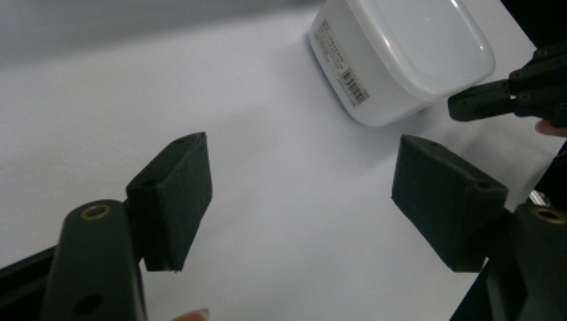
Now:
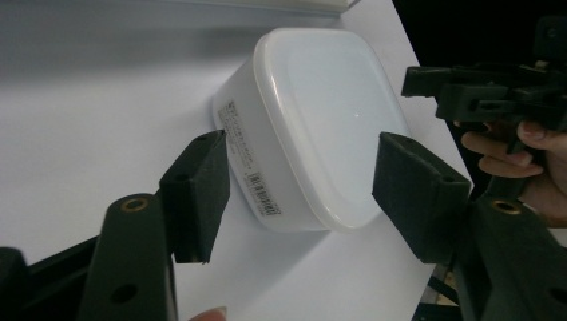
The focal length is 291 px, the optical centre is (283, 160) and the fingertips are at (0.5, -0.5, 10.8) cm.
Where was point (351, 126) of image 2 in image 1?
[424, 27]
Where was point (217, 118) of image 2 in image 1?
[313, 41]
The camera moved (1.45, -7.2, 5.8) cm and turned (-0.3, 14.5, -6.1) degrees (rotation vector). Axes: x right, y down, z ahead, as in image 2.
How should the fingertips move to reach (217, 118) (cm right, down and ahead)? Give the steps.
Match in image 1: (313, 41)
Lens distortion: small
With the camera's turn undone = (313, 41) rotated by (0.3, -14.5, 6.1) degrees = (252, 39)
Shift in y = 39 − 118 = -79 px
Pixels from centre = 39 − 160 = -121 px
Depth = (focal length × move down − pixels from centre × move ahead) / shift = (291 × (-7.2) − (-121) × 5.8) / (-79) = (-2095.2 − (-701.8)) / (-79) = -1393.4 / (-79) = 17.6 cm
Right of the camera = (x − centre x) × depth / focal length = (217 − 283) × 17.6 / 291 = -4.0 cm
Down from the camera = (y − centre y) × depth / focal length = (118 − 160) × 17.6 / 291 = -2.5 cm
Offset = (right, down, depth) − fingertips = (-4.0, -2.5, 17.6) − (0.5, -0.5, 10.8) = (-4.5, -2.0, 6.8) cm
Between the fingers? no
